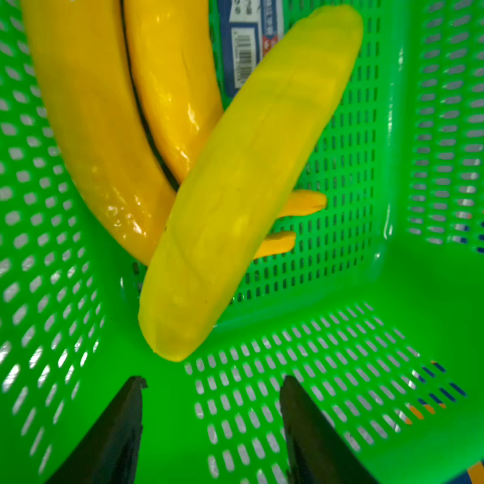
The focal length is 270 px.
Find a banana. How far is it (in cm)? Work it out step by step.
Location: (265, 136)
Edges: (202, 151), (287, 199)
Span in pixels = √((287 - 202)² + (199 - 151)²) = 98 px
Real span ≈ 3.5 cm
Depth = focal length · real span / span in pixels = 270 · 3.5 / 98 = 9.6 cm
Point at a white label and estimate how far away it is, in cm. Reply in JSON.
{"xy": [243, 36], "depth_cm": 14.1}
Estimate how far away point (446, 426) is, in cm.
12.6
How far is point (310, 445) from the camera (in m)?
0.07
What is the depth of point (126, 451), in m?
0.08
